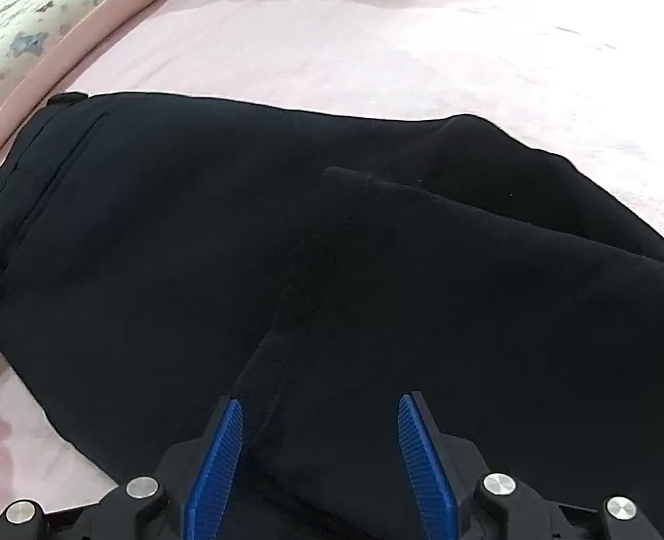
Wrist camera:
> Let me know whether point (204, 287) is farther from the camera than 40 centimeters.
no
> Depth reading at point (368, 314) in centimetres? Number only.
19.2
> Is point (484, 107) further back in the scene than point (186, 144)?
yes
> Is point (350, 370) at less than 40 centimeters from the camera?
yes
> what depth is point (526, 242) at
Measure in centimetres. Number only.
18.4
